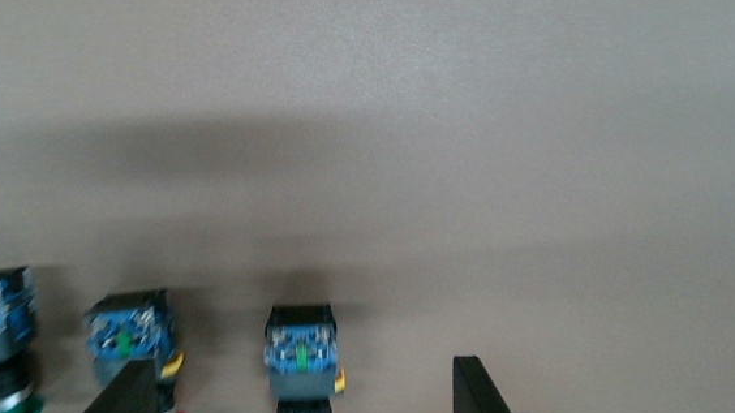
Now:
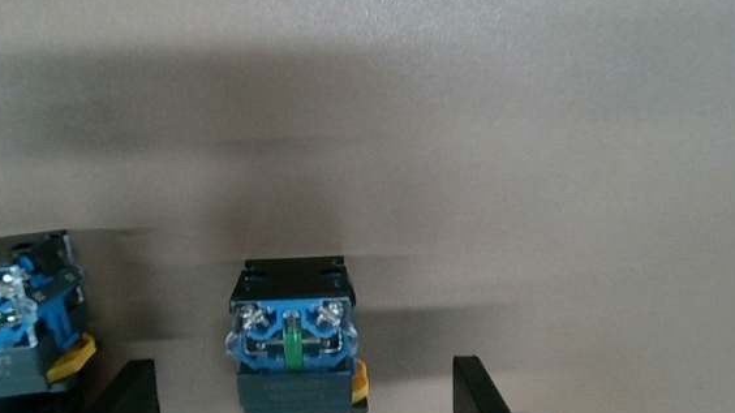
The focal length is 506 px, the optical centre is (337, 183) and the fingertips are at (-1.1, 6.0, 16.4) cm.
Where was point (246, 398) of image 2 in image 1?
[274, 387]
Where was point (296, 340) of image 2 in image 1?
[303, 352]
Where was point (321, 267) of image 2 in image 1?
[317, 309]
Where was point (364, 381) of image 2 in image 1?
[342, 378]
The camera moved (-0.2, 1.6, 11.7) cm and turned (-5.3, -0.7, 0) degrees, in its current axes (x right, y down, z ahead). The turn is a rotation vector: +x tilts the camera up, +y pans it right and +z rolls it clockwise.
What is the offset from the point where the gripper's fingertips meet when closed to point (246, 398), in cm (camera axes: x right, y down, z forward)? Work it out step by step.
In image 1: (274, 387)
Lens distortion: small
Without the rotation = (274, 387) rotated by (5.3, 0.7, 0) degrees = (282, 334)
Shift in y = 334 - 398 = -64 px
Pixels from centre = 334 - 183 = 151 px
Depth = (focal length * move down - pixels from centre * move ahead) / shift = (506 * 1.6 - 151 * 11.7) / (-64) = (809.6 - 1766.7) / (-64) = -957.1 / (-64) = 15.0 cm
Right of the camera = (x - centre x) * depth / focal length = (246 - 337) * 15.0 / 506 = -2.7 cm
Down from the camera = (y - centre y) * depth / focal length = (398 - 183) * 15.0 / 506 = 6.4 cm
From the fingertips = (right, down, depth) - fingertips = (-2.7, 6.4, 15.0) - (-1.1, 6.0, 16.4) = (-1.6, 0.4, -1.4) cm
Would the fingertips close on that exact spot? yes
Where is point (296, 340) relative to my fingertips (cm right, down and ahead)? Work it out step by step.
In image 1: (303, 352)
Lens distortion: small
Without the rotation = (303, 352) rotated by (5.3, 0.7, 0) degrees = (310, 301)
Shift in y = 301 - 340 = -39 px
Pixels from centre = 301 - 183 = 118 px
Depth = (focal length * move down - pixels from centre * move ahead) / shift = (506 * 1.6 - 118 * 11.7) / (-39) = (809.6 - 1380.6) / (-39) = -571 / (-39) = 14.6 cm
Right of the camera = (x - centre x) * depth / focal length = (296 - 337) * 14.6 / 506 = -1.2 cm
Down from the camera = (y - centre y) * depth / focal length = (340 - 183) * 14.6 / 506 = 4.5 cm
From the fingertips = (right, down, depth) - fingertips = (-1.2, 4.5, 14.6) - (-1.1, 6.0, 16.4) = (-0.1, -1.5, -1.8) cm
Would the fingertips close on that exact spot? maybe
